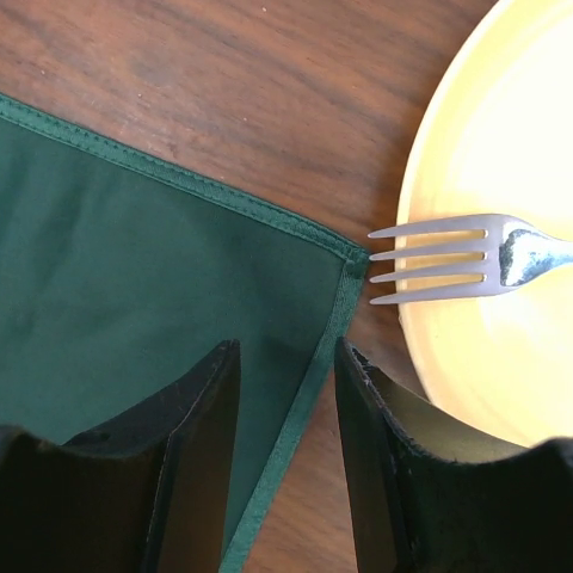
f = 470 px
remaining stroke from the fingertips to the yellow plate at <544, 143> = 0.05 m
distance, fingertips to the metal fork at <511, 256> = 0.08 m
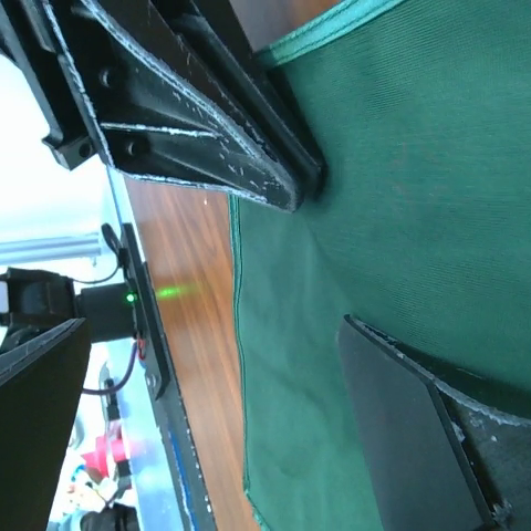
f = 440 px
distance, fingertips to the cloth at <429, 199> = 0.08 m
